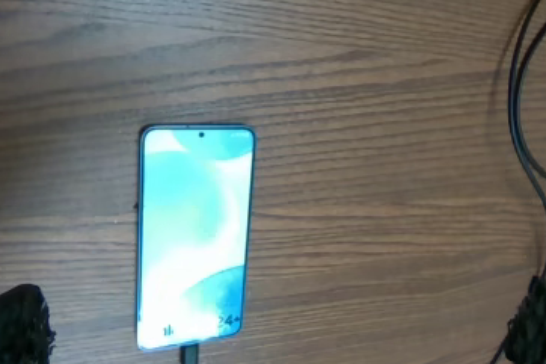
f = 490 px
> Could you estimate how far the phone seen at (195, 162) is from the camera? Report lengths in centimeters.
Close to 31.9 cm.
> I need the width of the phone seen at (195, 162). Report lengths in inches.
Probably around 3.0 in.
